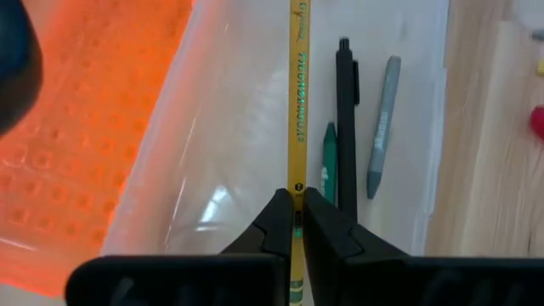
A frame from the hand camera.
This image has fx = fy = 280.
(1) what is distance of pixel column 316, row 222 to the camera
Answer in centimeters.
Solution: Approximately 7.7 cm.
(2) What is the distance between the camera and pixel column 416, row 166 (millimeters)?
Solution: Maybe 165 mm.
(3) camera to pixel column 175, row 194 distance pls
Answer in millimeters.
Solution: 163 mm.
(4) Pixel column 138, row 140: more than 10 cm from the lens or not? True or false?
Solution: true
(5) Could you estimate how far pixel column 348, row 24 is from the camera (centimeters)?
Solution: 19.3 cm from the camera.
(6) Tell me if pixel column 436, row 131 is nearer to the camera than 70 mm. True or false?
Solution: false
